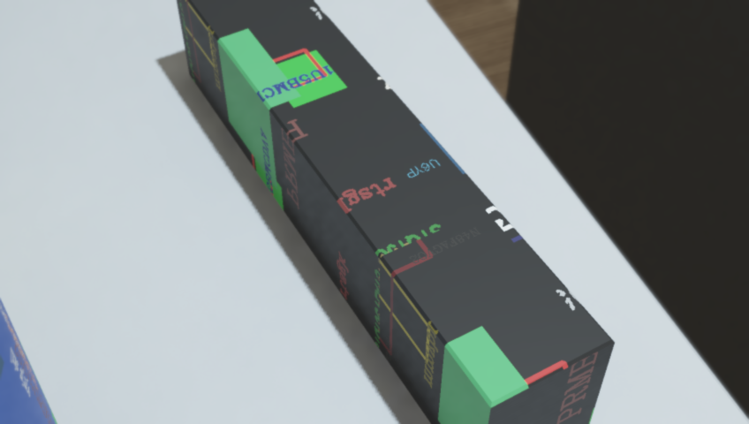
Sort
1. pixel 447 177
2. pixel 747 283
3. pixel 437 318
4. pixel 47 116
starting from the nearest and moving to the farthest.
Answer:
pixel 437 318
pixel 447 177
pixel 47 116
pixel 747 283

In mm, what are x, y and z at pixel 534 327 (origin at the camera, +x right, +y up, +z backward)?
(40, -29, -254)

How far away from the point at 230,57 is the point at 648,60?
2.218 feet

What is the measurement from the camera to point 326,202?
29.3 cm

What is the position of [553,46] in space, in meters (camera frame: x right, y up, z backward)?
(0.190, 0.176, -1.086)

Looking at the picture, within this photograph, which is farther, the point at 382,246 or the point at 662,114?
the point at 662,114

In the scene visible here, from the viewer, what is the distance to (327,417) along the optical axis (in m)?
0.287

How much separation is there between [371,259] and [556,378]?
6.0 cm

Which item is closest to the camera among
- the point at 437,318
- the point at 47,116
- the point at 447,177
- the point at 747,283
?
the point at 437,318

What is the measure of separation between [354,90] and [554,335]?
0.341 feet

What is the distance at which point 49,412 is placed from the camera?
206mm

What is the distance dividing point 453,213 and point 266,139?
0.245ft

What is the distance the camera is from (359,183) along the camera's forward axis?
287mm

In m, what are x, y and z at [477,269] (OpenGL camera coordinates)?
(0.027, -0.015, -0.266)

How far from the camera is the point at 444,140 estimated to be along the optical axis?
36.1 centimetres

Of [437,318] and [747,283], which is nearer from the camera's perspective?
[437,318]

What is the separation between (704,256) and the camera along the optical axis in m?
0.938

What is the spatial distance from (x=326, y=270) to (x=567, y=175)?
860 millimetres

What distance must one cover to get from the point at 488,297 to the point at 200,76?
0.159m

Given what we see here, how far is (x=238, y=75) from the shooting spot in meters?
0.324

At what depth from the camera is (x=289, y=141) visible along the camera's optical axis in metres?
0.302

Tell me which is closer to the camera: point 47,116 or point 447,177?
point 447,177

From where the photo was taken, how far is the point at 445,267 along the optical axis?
267 millimetres
